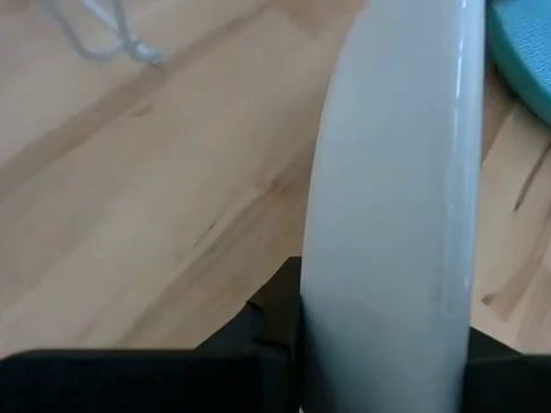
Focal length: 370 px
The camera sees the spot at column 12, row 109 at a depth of 21 centimeters.
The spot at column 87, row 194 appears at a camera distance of 21 centimeters.
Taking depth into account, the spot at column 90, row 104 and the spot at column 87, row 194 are 6 centimeters apart.
